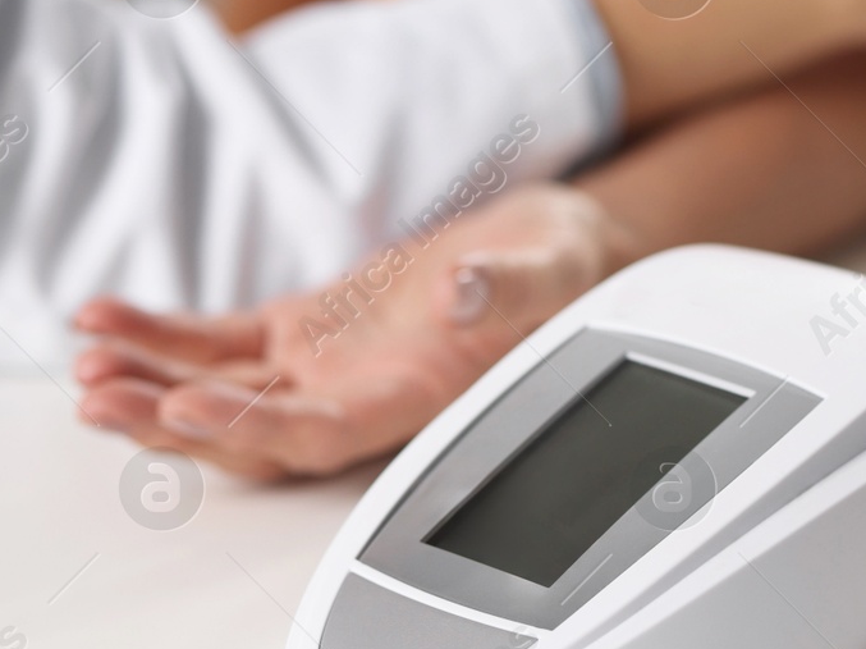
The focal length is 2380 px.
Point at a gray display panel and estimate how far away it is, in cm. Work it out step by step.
Location: (632, 522)
Edges: (370, 567), (779, 379)
Apparent span = sqrt((779 - 370)^2 + (567 - 379)^2) = 450 px
Actual span: about 8.9 cm
Distance = focal length * actual span / apparent span = 2380 * 8.9 / 450 = 47.1 cm
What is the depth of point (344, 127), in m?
0.633
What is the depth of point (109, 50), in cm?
62.8
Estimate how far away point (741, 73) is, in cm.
69.9
